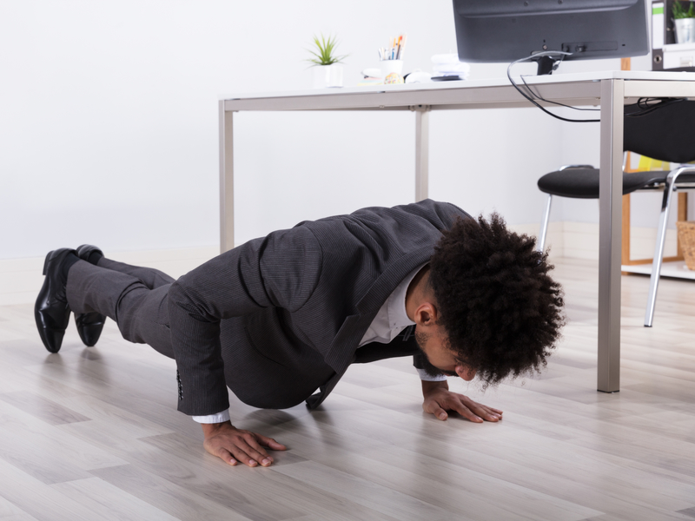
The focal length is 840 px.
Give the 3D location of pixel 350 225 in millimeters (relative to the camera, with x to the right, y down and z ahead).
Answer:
(5, -53, 1263)

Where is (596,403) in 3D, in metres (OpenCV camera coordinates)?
(0.49, 0.28, 1.67)

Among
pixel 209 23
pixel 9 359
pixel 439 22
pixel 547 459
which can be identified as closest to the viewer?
pixel 547 459

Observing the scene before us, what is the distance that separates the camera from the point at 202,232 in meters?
3.39

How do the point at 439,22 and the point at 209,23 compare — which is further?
the point at 439,22

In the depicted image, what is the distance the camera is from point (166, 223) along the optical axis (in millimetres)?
3283

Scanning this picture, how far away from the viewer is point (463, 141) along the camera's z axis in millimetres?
4062

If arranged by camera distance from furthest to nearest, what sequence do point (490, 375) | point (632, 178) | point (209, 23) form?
1. point (209, 23)
2. point (632, 178)
3. point (490, 375)

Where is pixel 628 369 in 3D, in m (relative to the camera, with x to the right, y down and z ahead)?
(0.65, 0.25, 1.96)

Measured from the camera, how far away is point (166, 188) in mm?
3271

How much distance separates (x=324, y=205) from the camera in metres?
3.68

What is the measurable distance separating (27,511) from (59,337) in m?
1.06

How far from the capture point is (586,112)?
404 centimetres

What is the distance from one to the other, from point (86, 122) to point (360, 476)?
2.20 m

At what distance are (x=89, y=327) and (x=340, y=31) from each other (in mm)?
1966

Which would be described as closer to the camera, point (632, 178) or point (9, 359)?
point (9, 359)

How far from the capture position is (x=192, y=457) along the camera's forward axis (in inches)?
53.4

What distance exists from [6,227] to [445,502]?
2223 mm

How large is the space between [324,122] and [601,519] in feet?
9.04

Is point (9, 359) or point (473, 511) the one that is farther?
point (9, 359)

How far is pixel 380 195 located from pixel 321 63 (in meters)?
1.29

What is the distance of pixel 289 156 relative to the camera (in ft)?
11.7

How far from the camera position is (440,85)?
202 centimetres
